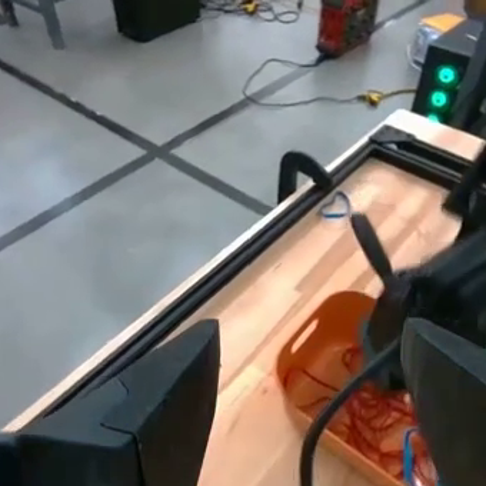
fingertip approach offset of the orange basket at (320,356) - 35.3 cm.
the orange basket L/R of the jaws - Right.
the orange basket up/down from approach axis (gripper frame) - Down: 22.1 cm.
